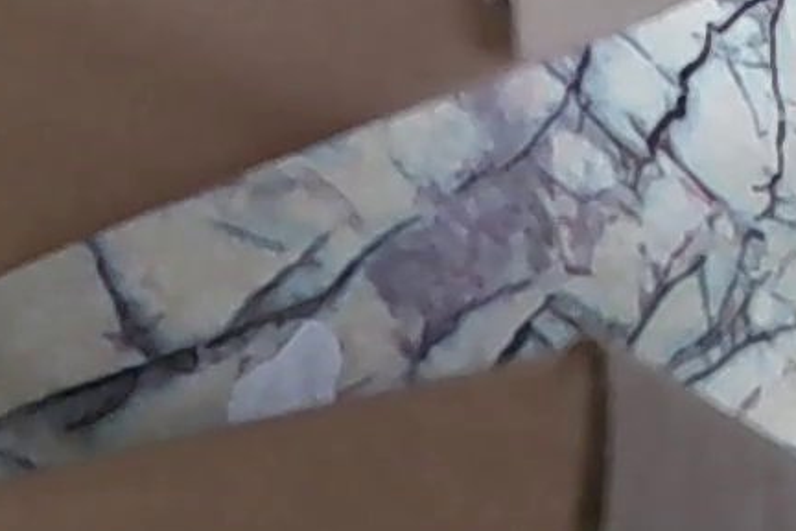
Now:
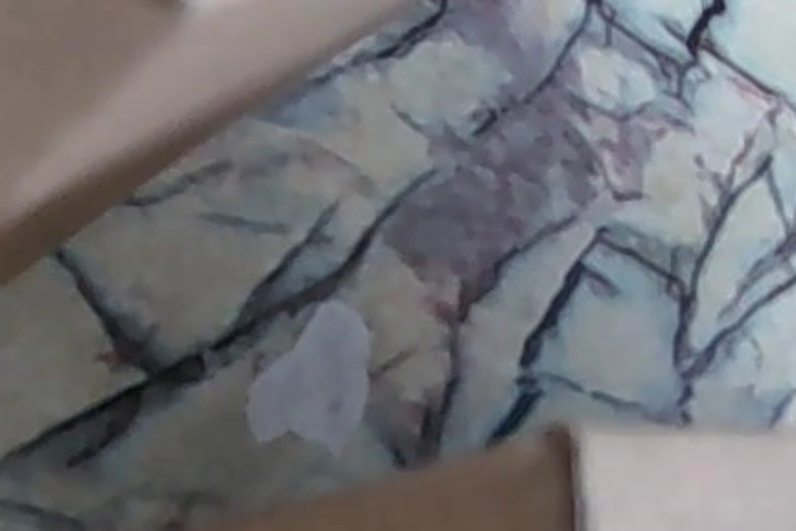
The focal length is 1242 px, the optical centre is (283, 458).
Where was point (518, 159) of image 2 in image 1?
[489, 221]
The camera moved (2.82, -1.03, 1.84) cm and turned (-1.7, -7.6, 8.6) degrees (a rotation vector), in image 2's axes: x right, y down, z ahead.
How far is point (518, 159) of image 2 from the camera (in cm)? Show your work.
Same point in image 1: (489, 221)
Lens distortion: too large to triangulate
Depth by eye ≈ 29.2 cm
